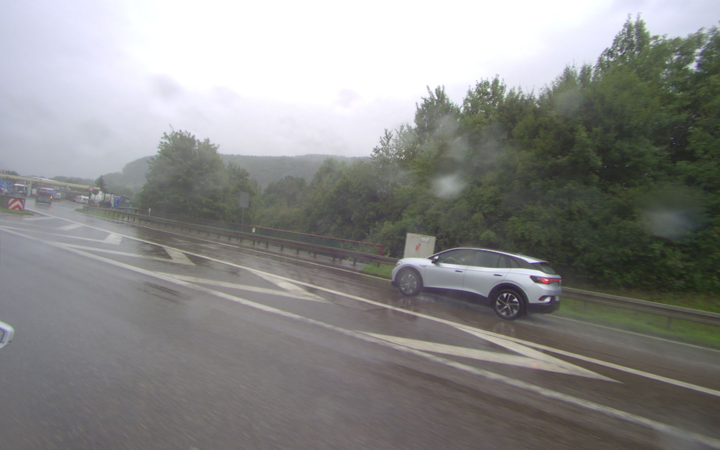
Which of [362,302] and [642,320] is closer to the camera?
[362,302]

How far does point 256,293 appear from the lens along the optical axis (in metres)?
8.01

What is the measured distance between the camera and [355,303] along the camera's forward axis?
841 cm

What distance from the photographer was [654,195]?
14824 millimetres

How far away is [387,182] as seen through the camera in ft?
189

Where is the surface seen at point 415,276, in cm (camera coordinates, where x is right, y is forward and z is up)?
(153, 1045, -111)

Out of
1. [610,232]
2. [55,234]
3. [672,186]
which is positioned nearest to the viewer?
[610,232]

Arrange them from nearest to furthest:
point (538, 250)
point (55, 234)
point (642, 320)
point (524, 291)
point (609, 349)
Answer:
1. point (609, 349)
2. point (524, 291)
3. point (642, 320)
4. point (538, 250)
5. point (55, 234)

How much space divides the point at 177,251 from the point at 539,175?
1577 centimetres

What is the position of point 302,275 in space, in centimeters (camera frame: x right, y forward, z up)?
(-195, 1214, -126)

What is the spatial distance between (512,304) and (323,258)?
1170 cm

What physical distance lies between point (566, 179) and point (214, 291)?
1545 cm

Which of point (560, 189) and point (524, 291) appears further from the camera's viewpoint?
point (560, 189)

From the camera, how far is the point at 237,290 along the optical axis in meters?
8.04

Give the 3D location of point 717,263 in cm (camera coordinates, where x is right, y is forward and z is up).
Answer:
(1285, 1335, -98)

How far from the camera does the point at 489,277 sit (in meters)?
9.22

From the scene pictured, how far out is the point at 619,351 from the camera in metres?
7.08

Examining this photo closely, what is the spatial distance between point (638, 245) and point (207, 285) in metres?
15.4

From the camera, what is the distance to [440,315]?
8.54 meters

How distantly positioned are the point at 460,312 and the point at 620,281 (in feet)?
29.7

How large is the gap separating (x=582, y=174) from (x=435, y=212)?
22.9 ft

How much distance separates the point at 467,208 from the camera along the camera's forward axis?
18.4 m

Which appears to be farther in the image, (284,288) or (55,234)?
(55,234)
